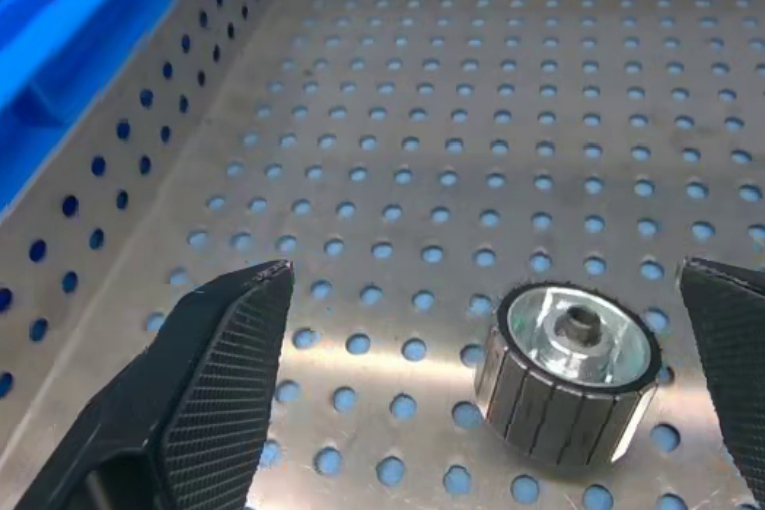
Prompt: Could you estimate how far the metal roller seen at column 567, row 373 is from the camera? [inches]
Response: 6.0

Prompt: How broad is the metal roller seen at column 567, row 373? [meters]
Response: 0.045

